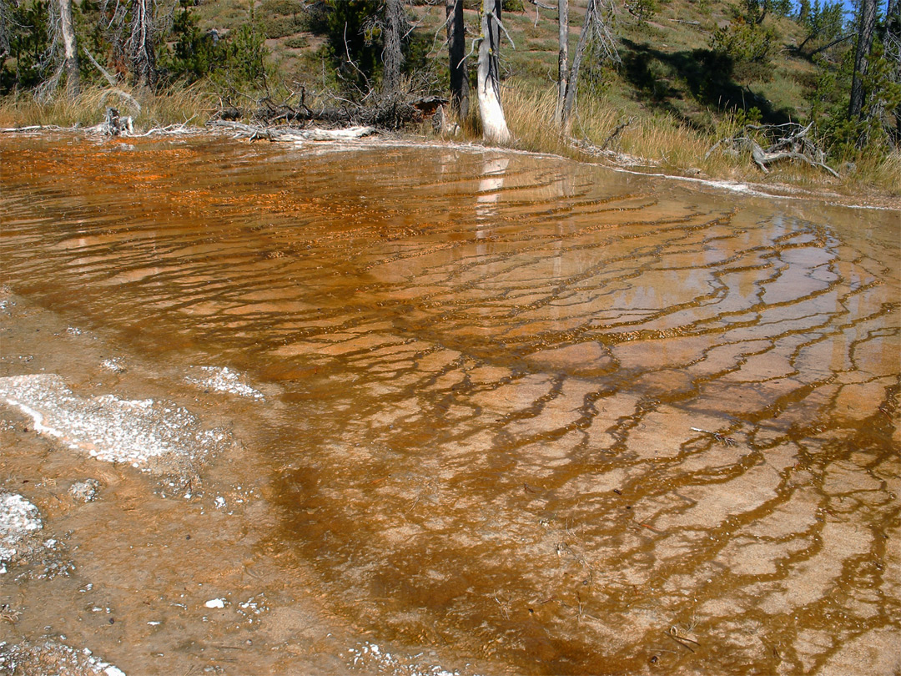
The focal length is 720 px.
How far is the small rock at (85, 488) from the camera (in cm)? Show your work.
Edges: (68, 489), (98, 489)
True span ≈ 10.1 cm
Span in the image = 98 - 68 = 30 px
Distance = focal length · true span / span in the image = 720 · 10.1 / 30 = 242.4 cm
